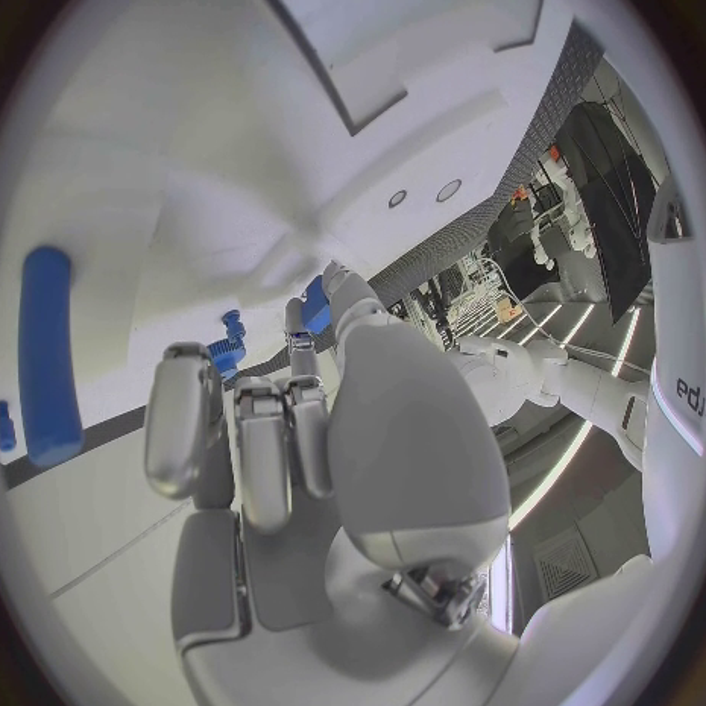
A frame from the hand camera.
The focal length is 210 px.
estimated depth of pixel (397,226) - 0.150m
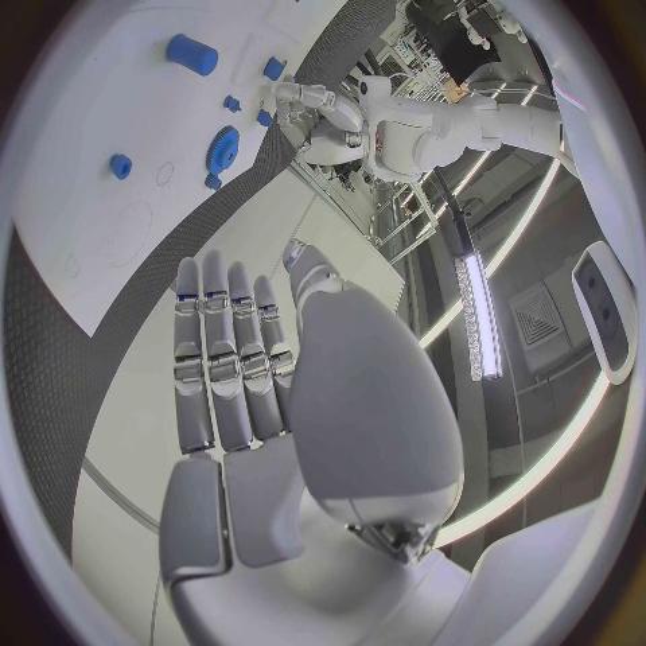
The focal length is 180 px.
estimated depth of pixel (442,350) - 2.195m
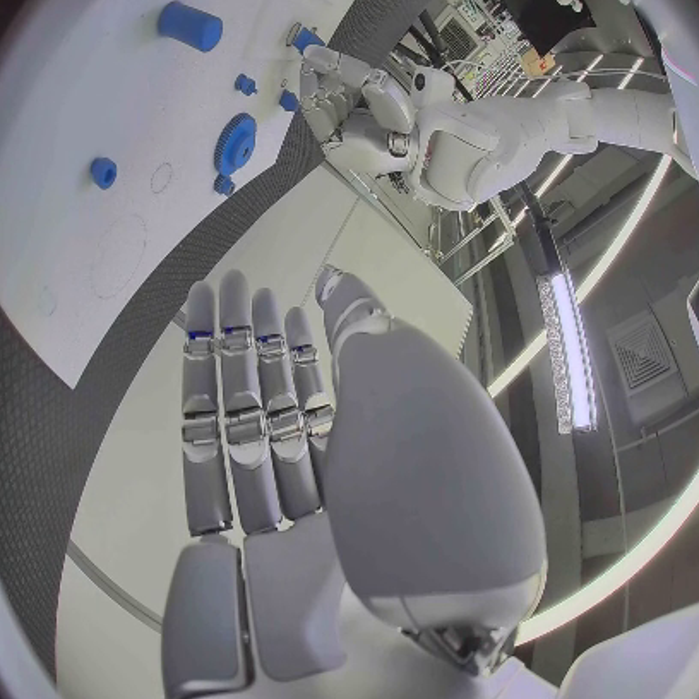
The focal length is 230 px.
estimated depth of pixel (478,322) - 2.354m
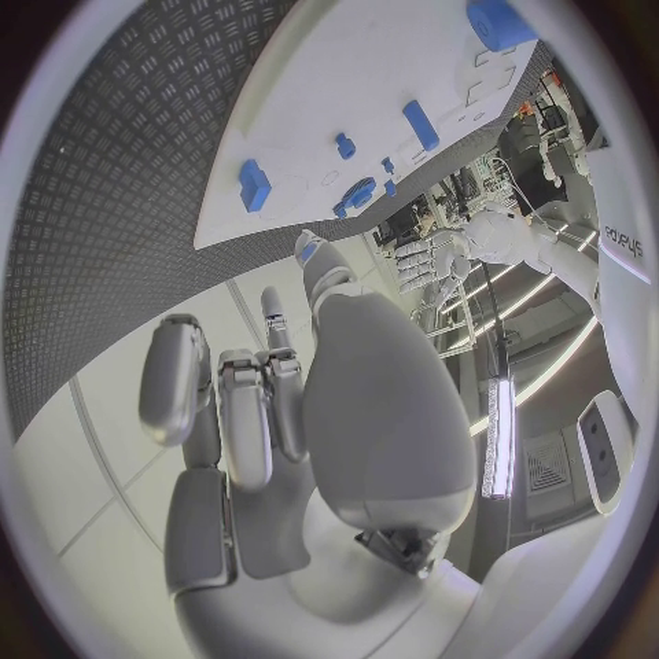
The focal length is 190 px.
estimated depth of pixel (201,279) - 0.224m
